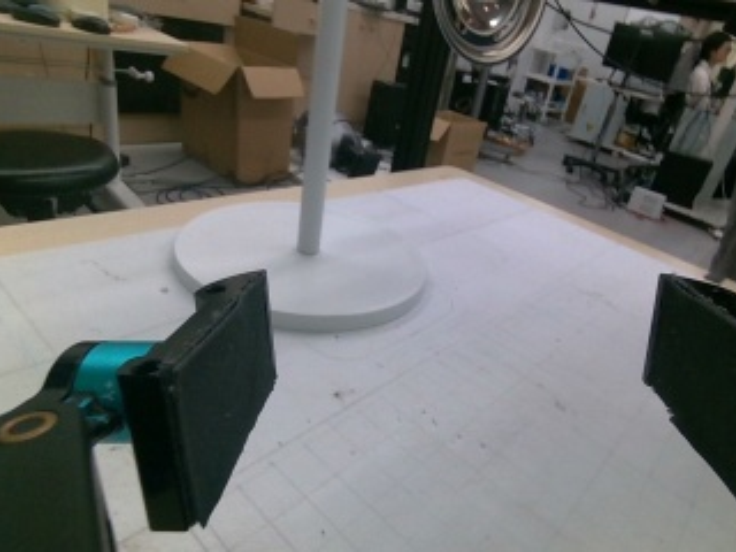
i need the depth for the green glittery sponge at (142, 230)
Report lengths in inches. no green glittery sponge in view
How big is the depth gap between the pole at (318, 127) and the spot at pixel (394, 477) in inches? 5.0 in
